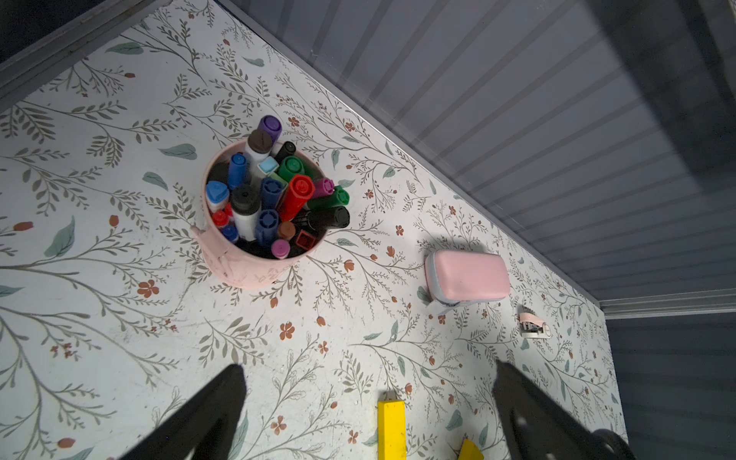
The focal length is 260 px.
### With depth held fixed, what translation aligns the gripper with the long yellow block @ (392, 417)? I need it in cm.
3 centimetres to the right, 22 centimetres down.

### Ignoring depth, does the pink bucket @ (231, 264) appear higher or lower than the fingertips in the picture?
Higher.

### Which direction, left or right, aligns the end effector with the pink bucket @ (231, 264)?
Left.

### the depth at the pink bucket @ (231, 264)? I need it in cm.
19 centimetres.

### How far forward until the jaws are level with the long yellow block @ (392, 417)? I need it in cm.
11 centimetres.

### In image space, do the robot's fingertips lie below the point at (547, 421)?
No.

